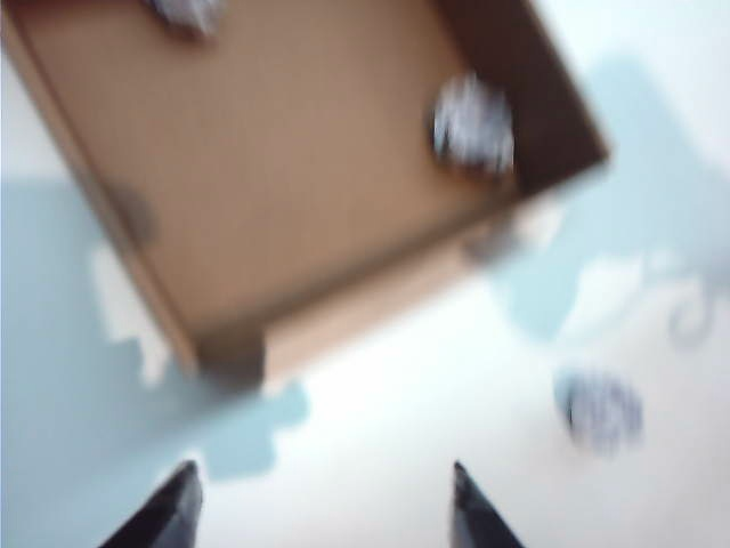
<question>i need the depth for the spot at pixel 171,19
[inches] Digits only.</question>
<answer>9.4</answer>
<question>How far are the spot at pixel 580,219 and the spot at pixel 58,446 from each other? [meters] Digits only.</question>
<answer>0.283</answer>
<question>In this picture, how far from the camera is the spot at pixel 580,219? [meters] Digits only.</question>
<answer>0.304</answer>
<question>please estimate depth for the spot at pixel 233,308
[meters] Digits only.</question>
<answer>0.233</answer>
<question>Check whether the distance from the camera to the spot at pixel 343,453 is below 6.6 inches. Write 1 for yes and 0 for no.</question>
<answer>0</answer>
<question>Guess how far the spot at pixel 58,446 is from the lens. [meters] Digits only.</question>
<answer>0.206</answer>
